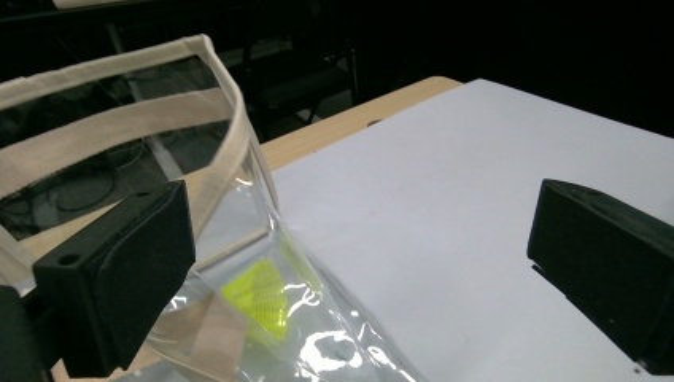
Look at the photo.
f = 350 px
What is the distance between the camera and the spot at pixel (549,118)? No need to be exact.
54 cm

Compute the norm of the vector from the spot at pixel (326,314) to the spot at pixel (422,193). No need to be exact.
19 cm

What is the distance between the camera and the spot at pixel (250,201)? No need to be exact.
40 cm

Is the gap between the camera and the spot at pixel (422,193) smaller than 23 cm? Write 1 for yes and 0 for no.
0

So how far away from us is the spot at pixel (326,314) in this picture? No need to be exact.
29 cm

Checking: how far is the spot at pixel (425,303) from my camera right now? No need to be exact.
30 cm

